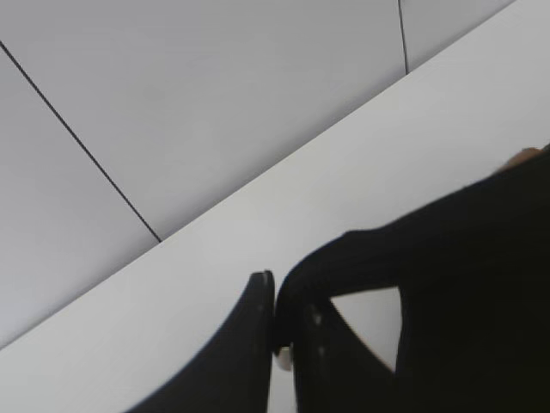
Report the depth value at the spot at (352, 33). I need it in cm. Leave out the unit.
50.2
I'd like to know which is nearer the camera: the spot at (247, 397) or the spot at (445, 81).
spot at (247, 397)
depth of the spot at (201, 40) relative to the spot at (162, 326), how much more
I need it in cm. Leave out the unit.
5.8
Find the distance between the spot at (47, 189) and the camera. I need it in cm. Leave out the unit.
40.6
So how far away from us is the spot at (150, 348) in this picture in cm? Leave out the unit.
34.4
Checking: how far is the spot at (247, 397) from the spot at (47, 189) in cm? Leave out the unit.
40.5
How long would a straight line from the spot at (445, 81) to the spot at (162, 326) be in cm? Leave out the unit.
41.9
